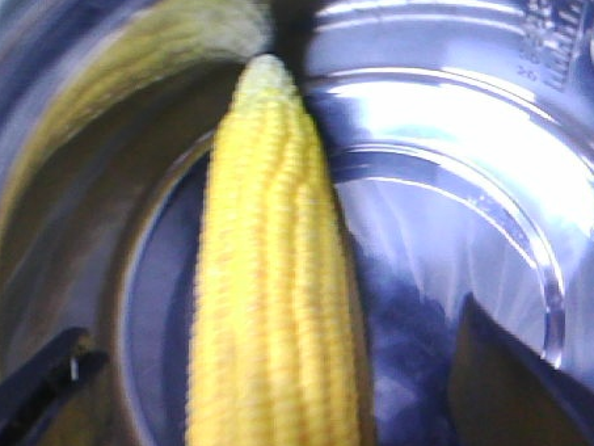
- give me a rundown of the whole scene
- A yellow ear of corn sits in a shiny metal bowl or pot, with its reflection showing on the curved wall at the upper left. Dark gripper fingertips poke in at the lower left and lower right. The metal has bright highlights and there are some markings near the top right.
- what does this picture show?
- A close-up of a yellow ear of corn inside a shiny metal container, with dark gripper fingers on either side.
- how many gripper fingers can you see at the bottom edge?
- Two gripper fingers
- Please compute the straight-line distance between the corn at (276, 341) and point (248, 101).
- Estimated: 8.7 cm.
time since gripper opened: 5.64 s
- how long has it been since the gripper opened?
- It's been 5.64 s since the gripper opened.
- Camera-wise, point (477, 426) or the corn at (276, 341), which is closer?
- Point (477, 426).
